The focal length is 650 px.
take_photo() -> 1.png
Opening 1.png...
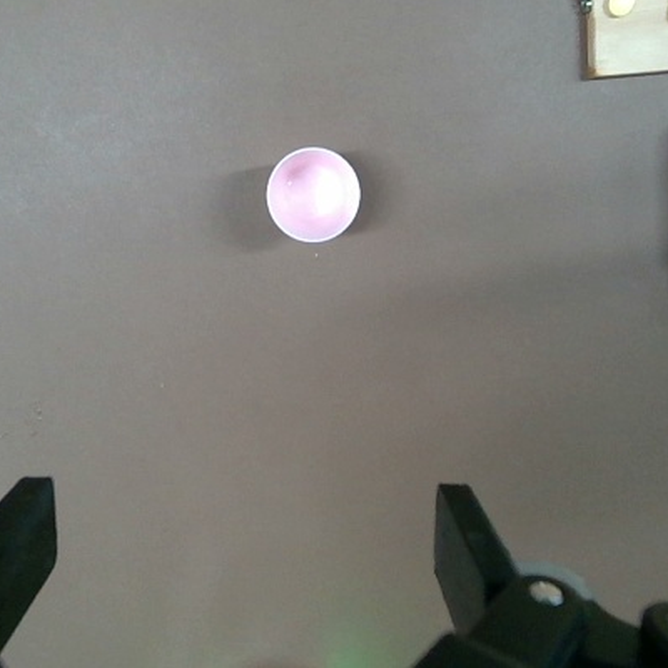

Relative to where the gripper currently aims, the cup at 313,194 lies 3.3 centimeters to the right and 9.7 centimeters up.
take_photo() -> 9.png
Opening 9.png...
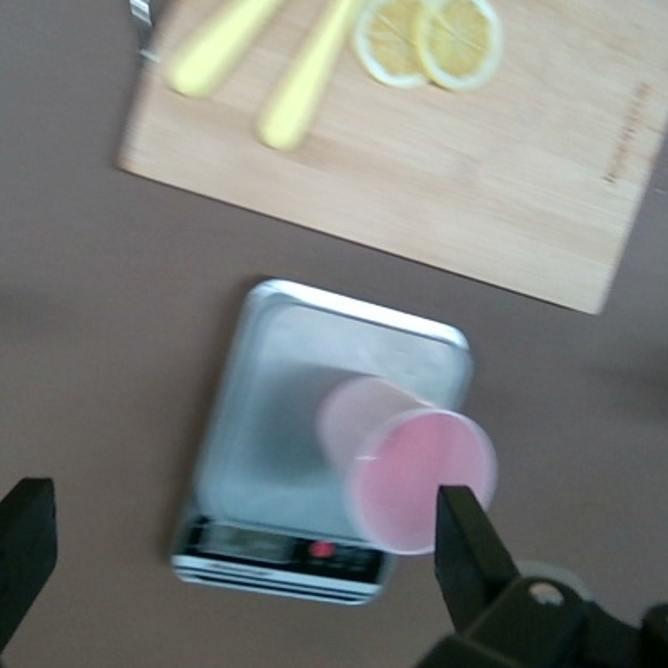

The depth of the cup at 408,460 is 31.3 centimeters.
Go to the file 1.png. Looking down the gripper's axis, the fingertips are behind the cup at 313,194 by 42.8 centimeters.
